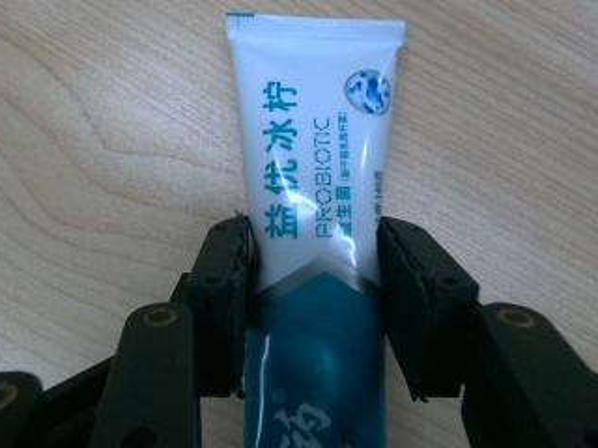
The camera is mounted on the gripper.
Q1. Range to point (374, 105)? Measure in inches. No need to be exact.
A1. 3 in

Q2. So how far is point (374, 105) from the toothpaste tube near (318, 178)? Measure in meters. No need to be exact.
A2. 0.02 m

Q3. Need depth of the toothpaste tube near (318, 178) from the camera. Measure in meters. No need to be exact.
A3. 0.09 m

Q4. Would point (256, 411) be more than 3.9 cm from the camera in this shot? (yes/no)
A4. yes

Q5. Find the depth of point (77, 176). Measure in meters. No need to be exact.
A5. 0.11 m

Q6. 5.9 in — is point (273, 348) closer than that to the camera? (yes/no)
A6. yes

